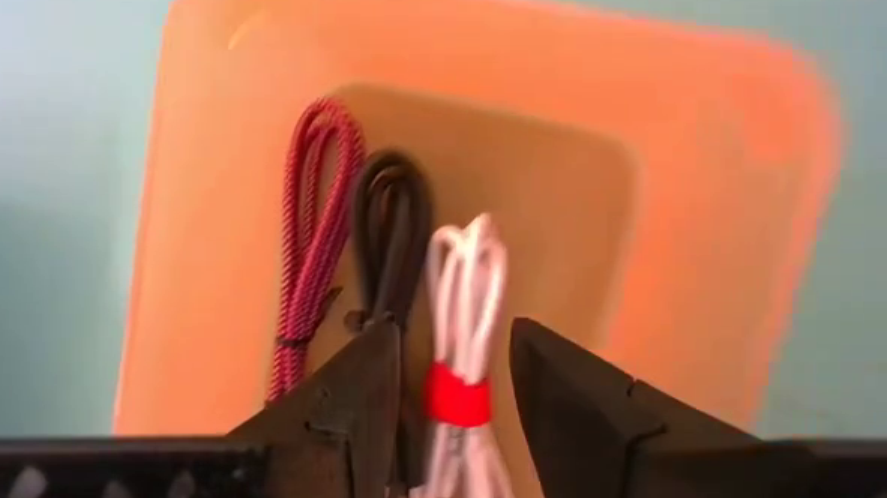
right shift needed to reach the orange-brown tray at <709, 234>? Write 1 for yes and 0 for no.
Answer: 1
